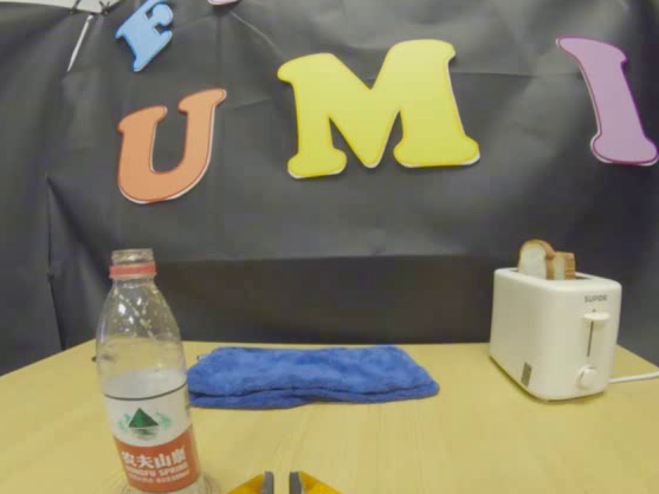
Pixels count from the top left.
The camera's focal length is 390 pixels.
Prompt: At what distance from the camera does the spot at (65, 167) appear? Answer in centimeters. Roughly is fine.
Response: Roughly 83 centimeters from the viewpoint.

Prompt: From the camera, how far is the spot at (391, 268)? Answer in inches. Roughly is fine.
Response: About 26 inches from the camera.

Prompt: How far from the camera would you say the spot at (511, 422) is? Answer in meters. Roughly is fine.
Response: It's roughly 0.35 meters from the lens.

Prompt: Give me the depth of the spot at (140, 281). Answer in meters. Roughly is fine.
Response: Its depth is about 0.21 meters.

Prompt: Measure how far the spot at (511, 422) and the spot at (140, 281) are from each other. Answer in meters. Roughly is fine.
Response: About 0.40 meters, straight-line.

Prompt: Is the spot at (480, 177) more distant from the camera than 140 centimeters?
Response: no

